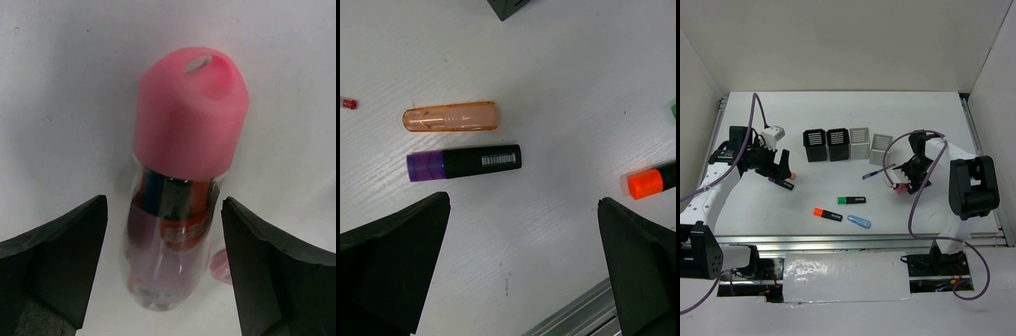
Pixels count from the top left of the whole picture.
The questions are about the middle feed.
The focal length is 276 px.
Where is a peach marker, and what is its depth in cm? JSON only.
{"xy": [451, 116], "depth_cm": 24.8}
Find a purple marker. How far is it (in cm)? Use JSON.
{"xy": [463, 162], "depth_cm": 25.3}
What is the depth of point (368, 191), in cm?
25.6
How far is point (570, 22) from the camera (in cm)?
26.6
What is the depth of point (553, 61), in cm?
26.9
